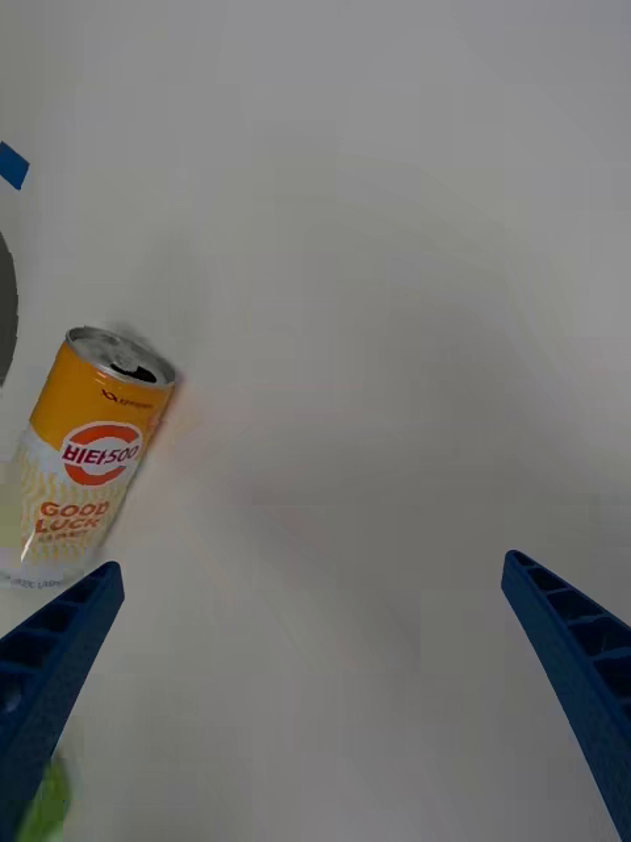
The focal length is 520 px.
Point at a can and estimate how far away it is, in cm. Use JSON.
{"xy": [99, 408], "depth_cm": 22.2}
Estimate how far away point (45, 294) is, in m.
0.311
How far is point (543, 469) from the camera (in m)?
0.181
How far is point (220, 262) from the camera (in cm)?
24.7
